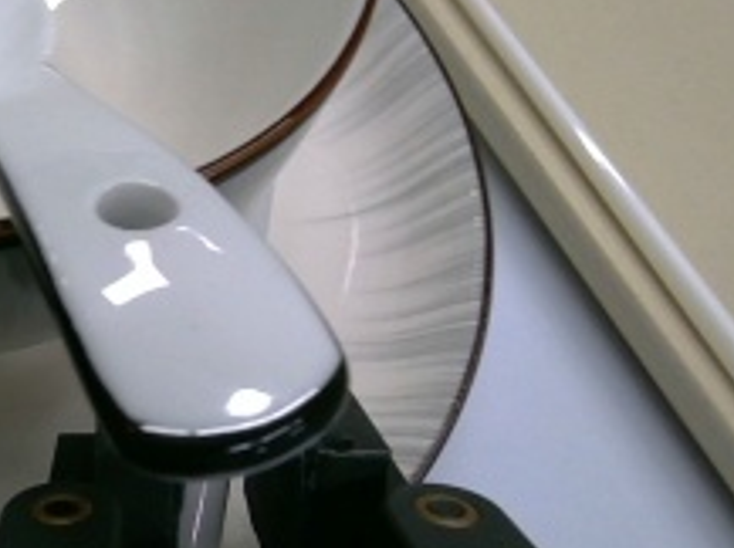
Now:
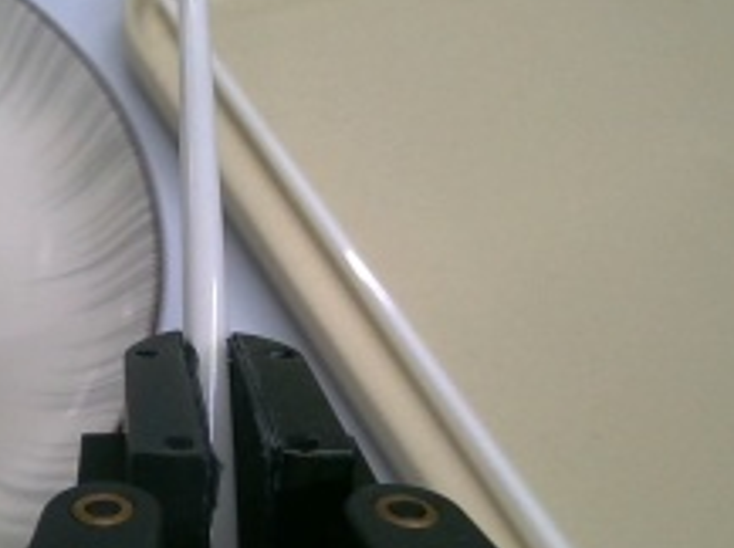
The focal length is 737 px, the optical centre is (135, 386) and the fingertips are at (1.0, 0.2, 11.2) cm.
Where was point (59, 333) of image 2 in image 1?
[346, 276]
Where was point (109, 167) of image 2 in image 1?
[412, 90]
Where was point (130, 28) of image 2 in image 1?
out of view
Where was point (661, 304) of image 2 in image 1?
out of view
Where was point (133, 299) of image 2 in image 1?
[450, 241]
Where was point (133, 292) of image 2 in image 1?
[449, 233]
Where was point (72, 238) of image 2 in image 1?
[360, 171]
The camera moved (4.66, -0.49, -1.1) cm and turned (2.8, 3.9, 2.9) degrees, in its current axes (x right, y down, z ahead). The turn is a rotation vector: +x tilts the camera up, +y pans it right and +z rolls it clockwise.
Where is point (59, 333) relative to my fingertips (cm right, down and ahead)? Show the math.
Match in image 1: (346, 276)
Lens distortion: small
Corrected for the turn = (346, 276) rotated by (-2.8, -3.9, -2.9) degrees = (287, 305)
Parallax in x = 287 - 59 = 228 px
Pixels from centre = 287 - 135 = 152 px
Depth = (focal length * move right - pixels from centre * move ahead) / parallax = (737 * 4.66 - 152 * (-1.1)) / 228 = (3434.42 - (-167.2)) / 228 = 3601.62 / 228 = 15.8 cm
Right of the camera = (x - centre x) * depth / focal length = (59 - 135) * 15.8 / 737 = -1.6 cm
Down from the camera = (y - centre y) * depth / focal length = (333 - 386) * 15.8 / 737 = -1.1 cm
Offset = (right, down, depth) - fingertips = (-1.6, -1.1, 15.8) - (1.0, 0.2, 11.2) = (-2.6, -1.3, 4.6) cm
Between the fingers? no
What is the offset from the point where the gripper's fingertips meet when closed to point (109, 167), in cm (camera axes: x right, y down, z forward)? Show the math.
Match in image 1: (412, 90)
Lens distortion: small
Corrected for the turn = (412, 90) rotated by (-2.8, -3.9, -2.9) degrees = (338, 125)
Parallax in x = 338 - 109 = 229 px
Pixels from centre = 338 - 135 = 203 px
Depth = (focal length * move right - pixels from centre * move ahead) / parallax = (737 * 4.66 - 203 * (-1.1)) / 229 = (3434.42 - (-223.3)) / 229 = 3657.72 / 229 = 16.0 cm
Right of the camera = (x - centre x) * depth / focal length = (109 - 135) * 16.0 / 737 = -0.6 cm
Down from the camera = (y - centre y) * depth / focal length = (167 - 386) * 16.0 / 737 = -4.8 cm
Offset = (right, down, depth) - fingertips = (-0.6, -4.8, 16.0) - (1.0, 0.2, 11.2) = (-1.6, -5.0, 4.8) cm
Between the fingers? no
